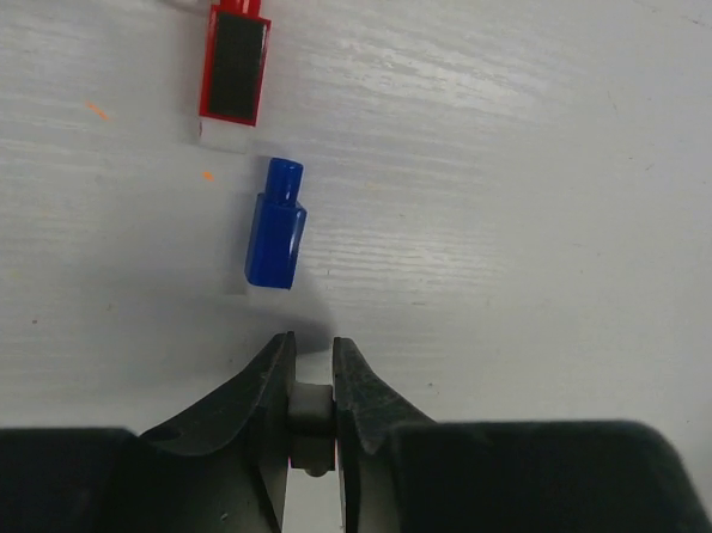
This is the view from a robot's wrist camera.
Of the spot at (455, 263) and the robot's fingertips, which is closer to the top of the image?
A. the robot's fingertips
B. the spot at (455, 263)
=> B. the spot at (455, 263)
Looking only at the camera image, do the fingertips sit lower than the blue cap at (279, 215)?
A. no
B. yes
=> B. yes
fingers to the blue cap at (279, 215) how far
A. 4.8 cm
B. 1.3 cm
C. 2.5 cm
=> A. 4.8 cm
